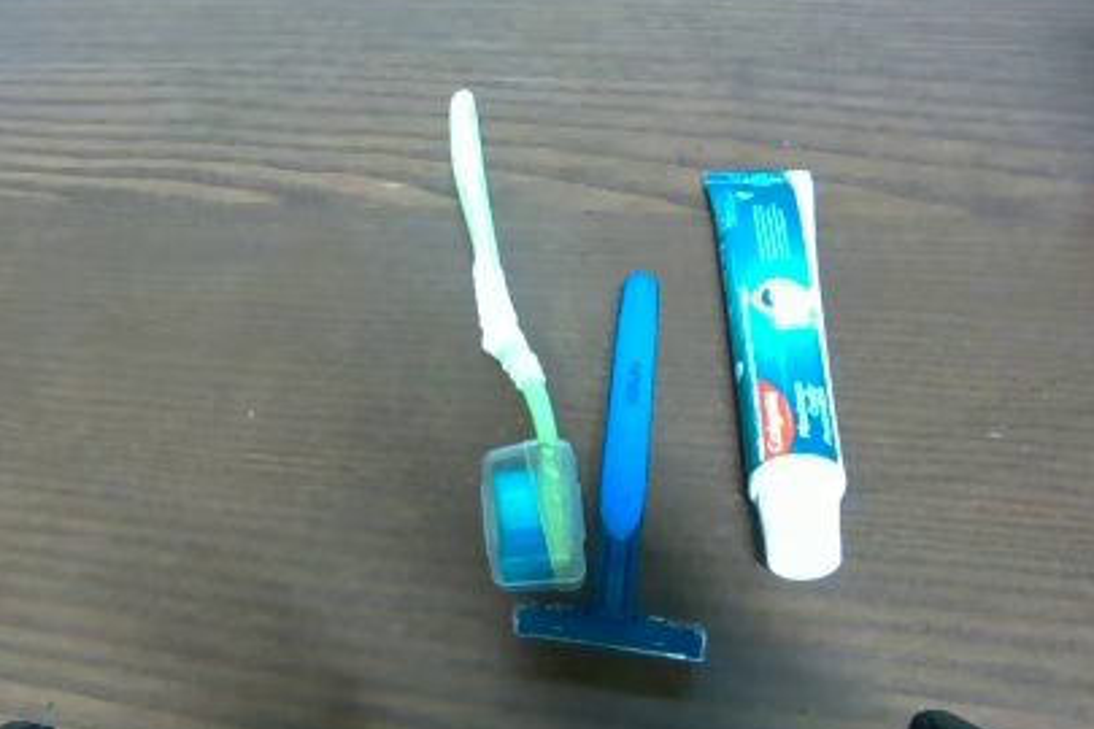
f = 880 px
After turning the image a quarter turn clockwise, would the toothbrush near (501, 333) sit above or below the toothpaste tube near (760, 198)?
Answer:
Above
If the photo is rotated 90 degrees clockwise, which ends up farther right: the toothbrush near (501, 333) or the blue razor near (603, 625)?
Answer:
The toothbrush
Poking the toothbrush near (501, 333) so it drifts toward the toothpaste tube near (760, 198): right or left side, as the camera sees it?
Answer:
Left
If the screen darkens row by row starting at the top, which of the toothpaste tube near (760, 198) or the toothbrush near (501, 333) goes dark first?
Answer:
The toothpaste tube
